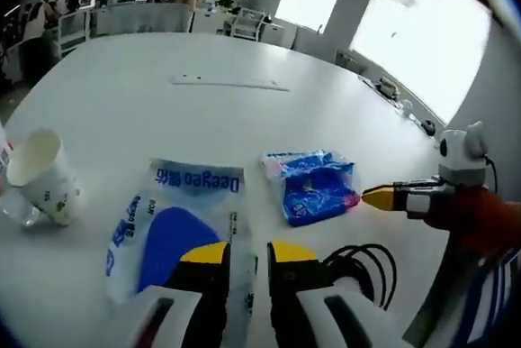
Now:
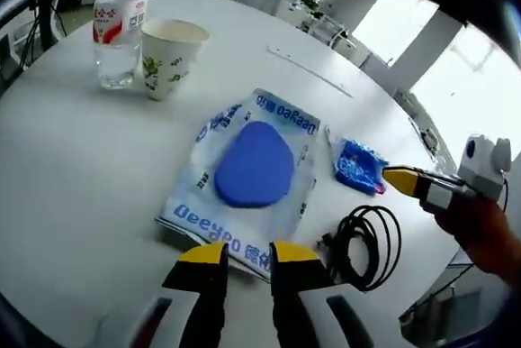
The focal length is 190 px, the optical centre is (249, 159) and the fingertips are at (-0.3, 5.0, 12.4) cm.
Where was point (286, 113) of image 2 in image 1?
[196, 179]
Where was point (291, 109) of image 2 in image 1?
[199, 172]
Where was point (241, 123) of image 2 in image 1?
[148, 221]
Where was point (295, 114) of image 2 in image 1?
[207, 175]
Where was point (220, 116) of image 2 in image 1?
[121, 226]
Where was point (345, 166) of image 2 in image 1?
[298, 202]
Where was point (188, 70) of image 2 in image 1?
[66, 192]
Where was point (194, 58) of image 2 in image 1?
[61, 179]
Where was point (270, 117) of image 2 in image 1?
[178, 194]
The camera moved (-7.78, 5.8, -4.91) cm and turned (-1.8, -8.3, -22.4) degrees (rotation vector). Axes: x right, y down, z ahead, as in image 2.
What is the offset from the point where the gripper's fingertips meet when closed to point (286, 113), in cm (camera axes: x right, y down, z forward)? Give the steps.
In image 1: (196, 179)
Lens distortion: small
With the camera's turn undone = (196, 179) rotated by (1.8, 8.3, 22.4) degrees = (222, 157)
Parallax in x = 222 - 286 = -64 px
Pixels from centre = 222 - 249 = -27 px
Depth = (focal length * move right - pixels from centre * move ahead) / parallax = (190 * (-7.78) - (-27) * (-4.91)) / (-64) = (-1478.2 - 132.57) / (-64) = -1610.77 / (-64) = 25.2 cm
Right of the camera: about 5.1 cm
Down from the camera: about -6.4 cm
From the fingertips = (right, down, depth) - fingertips = (5.1, -6.4, 25.2) - (-0.3, 5.0, 12.4) = (5.4, -11.4, 12.8) cm
If I closed now, would that point be between the fingertips? no
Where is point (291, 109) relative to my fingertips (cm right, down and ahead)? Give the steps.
In image 1: (199, 172)
Lens distortion: small
With the camera's turn undone = (199, 172) rotated by (1.8, 8.3, 22.4) degrees = (227, 152)
Parallax in x = 227 - 291 = -64 px
Pixels from centre = 227 - 249 = -22 px
Depth = (focal length * move right - pixels from centre * move ahead) / parallax = (190 * (-7.78) - (-22) * (-4.91)) / (-64) = (-1478.2 - 108.02) / (-64) = -1586.22 / (-64) = 24.8 cm
Right of the camera: about 5.6 cm
Down from the camera: about -6.8 cm
From the fingertips = (right, down, depth) - fingertips = (5.6, -6.8, 24.8) - (-0.3, 5.0, 12.4) = (5.9, -11.8, 12.4) cm
If I closed now, would that point be between the fingertips? no
